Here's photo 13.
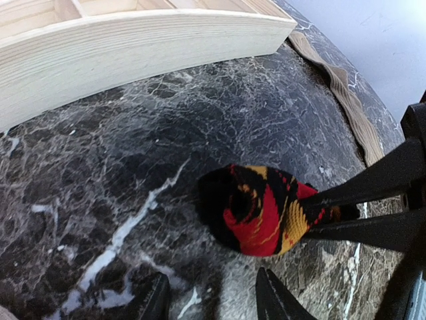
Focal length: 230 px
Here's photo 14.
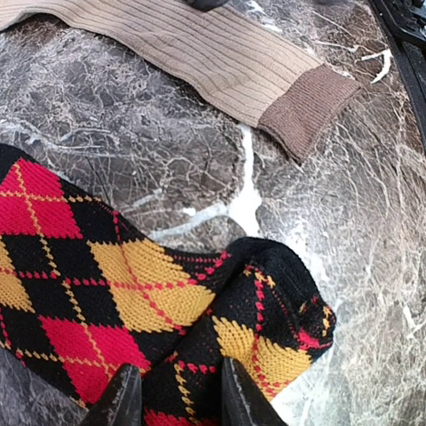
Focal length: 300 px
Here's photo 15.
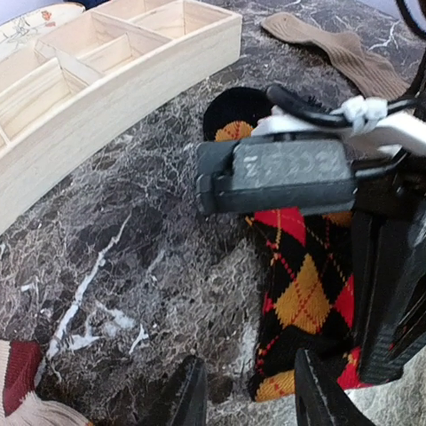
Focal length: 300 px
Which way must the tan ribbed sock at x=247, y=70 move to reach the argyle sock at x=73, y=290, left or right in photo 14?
left

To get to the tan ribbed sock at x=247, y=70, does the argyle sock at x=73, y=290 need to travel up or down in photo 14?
up

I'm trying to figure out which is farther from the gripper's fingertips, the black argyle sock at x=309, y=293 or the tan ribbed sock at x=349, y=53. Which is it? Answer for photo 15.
tan ribbed sock

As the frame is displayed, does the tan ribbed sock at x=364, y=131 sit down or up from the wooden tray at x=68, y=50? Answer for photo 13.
down

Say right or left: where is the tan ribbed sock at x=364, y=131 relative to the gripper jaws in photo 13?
right

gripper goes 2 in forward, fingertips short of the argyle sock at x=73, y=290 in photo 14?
Nope.

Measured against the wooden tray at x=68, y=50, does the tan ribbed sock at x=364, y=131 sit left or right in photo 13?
right

